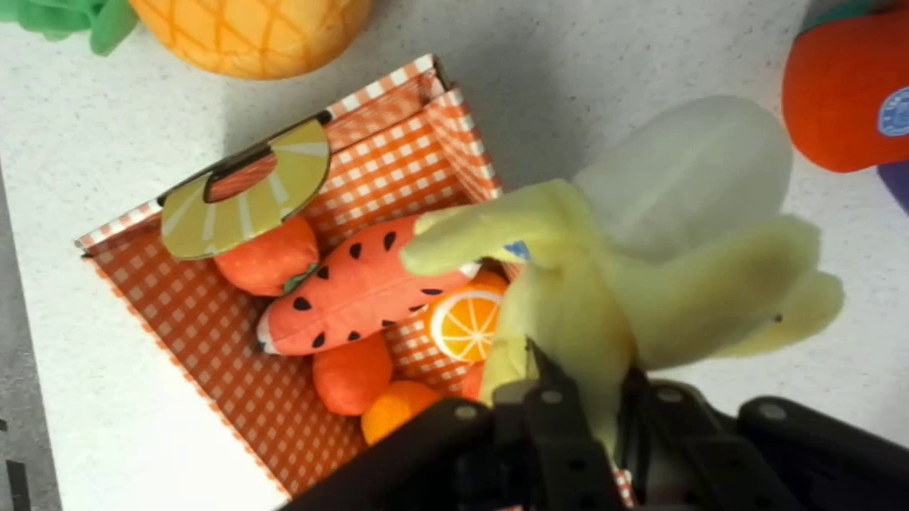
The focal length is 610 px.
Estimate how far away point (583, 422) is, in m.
0.115
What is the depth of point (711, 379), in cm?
41.7
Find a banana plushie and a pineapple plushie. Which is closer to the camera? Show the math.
Banana plushie: at (625, 300), depth ≈ 16.5 cm
Pineapple plushie: at (247, 34), depth ≈ 24.5 cm
Compare the depths: 16.5 < 24.5
Answer: banana plushie
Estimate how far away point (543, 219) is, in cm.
17.7
